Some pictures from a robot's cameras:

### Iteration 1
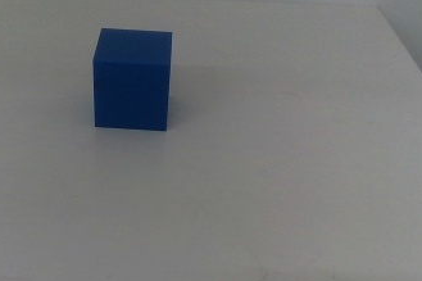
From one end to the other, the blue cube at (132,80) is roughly 7.2 centimetres.

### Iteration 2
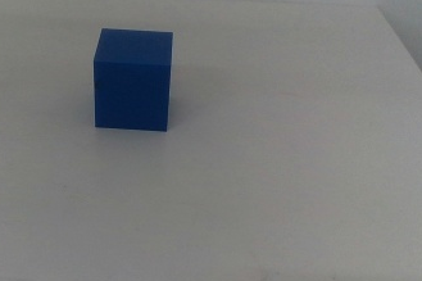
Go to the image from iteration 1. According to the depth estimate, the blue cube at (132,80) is 38.5 centimetres from the camera.
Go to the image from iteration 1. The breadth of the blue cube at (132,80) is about 5.0 centimetres.
